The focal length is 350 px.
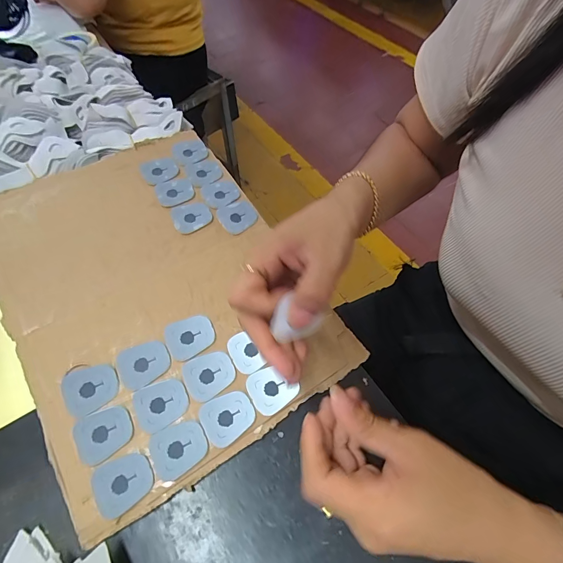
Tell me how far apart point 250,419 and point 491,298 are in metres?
0.20

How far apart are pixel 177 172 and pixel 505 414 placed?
1.371ft

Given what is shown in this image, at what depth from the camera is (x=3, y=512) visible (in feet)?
0.80

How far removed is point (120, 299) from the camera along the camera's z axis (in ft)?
1.01

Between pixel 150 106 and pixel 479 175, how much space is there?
1.370 feet

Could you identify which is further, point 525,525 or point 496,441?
point 496,441

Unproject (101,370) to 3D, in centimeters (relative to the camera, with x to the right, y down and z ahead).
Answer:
(-14.1, 6.9, 27.3)

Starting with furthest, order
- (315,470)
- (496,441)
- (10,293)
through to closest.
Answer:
(496,441) > (10,293) > (315,470)

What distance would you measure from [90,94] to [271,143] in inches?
49.60

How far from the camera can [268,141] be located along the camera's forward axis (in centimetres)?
164.6

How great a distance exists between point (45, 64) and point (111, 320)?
1.482ft

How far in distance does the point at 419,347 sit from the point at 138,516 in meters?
0.30

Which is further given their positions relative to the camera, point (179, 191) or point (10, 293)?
point (179, 191)

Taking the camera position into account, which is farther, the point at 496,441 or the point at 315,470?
the point at 496,441

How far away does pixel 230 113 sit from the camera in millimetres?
1205

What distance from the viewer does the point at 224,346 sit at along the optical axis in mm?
291

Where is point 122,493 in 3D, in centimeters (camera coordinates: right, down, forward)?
(-10.9, 14.5, 23.9)

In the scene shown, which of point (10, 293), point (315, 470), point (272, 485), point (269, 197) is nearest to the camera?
point (315, 470)

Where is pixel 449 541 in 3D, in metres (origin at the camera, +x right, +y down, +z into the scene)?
(0.089, 0.138, 0.185)

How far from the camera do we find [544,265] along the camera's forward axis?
0.708 feet

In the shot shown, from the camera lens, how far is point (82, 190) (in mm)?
361

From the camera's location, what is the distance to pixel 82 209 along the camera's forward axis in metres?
0.35

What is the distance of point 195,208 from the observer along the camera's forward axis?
0.36m
